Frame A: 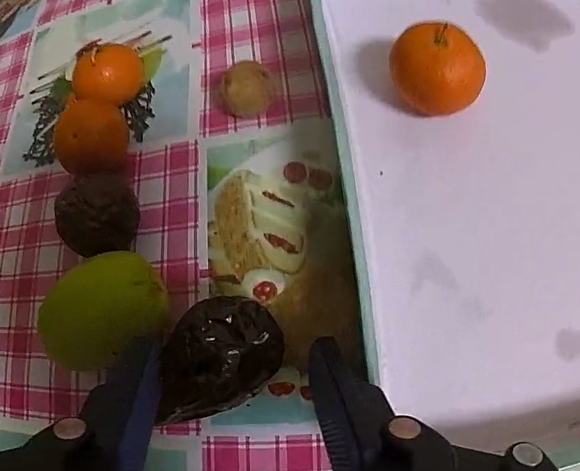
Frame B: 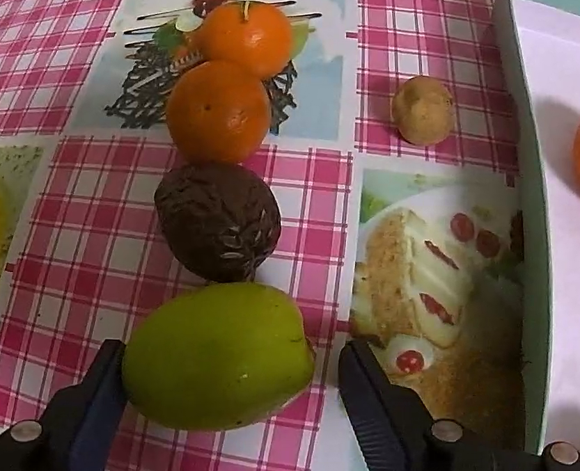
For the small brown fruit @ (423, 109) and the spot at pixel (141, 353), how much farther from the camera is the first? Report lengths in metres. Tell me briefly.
That's about 0.04 m.
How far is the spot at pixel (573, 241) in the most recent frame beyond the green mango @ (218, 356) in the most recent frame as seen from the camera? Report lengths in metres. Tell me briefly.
Depth difference is 0.04 m.
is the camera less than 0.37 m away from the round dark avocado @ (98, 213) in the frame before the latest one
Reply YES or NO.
YES
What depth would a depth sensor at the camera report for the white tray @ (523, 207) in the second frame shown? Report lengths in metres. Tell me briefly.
Approximately 0.14 m.
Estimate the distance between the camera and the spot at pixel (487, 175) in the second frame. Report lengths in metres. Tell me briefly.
Looks like 0.15 m.
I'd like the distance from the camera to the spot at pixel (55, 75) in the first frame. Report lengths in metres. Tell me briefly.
About 0.22 m from the camera.
